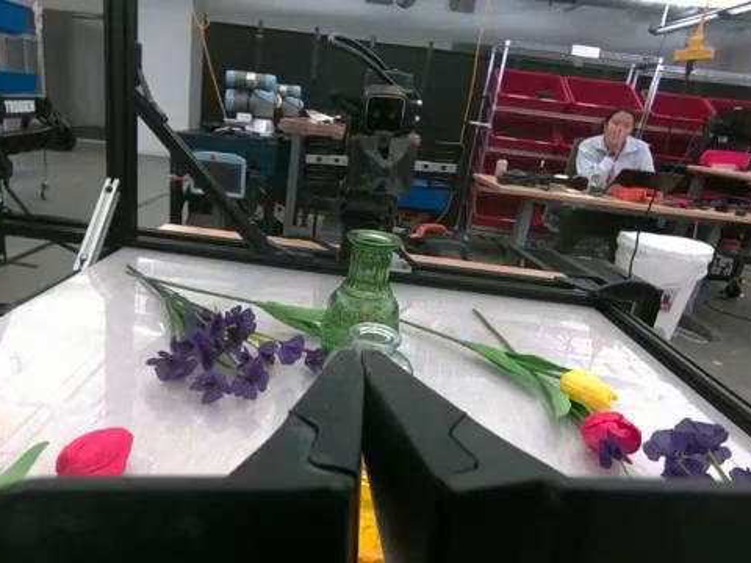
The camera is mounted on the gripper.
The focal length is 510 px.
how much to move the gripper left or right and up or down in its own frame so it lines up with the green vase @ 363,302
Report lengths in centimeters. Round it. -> The in-plane displacement from the gripper axis to the green vase @ 363,302 amounts to 3 cm to the right and 12 cm down.
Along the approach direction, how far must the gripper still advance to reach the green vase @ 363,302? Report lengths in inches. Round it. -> That'd be 13 in.
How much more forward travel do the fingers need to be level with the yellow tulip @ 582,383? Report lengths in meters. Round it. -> 0.30 m along the approach axis.
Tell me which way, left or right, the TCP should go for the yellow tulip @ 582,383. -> Right, I think.
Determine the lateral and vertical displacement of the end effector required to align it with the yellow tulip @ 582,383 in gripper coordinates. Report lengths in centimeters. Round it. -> Go 24 cm to the right and 19 cm down.
